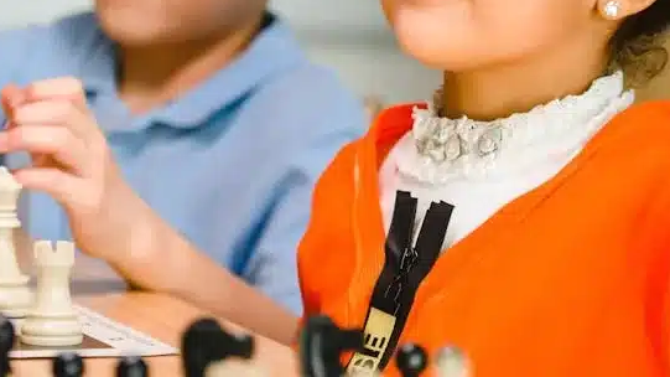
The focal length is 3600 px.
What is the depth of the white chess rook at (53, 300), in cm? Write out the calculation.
Edge pixels: (50, 241), (50, 347)
Physical span ≈ 5.0 cm
Span in pixels = 347 - 241 = 106 px
Depth = focal length × physical span / span in pixels = 3600 × 5.0 / 106 = 169.8 cm
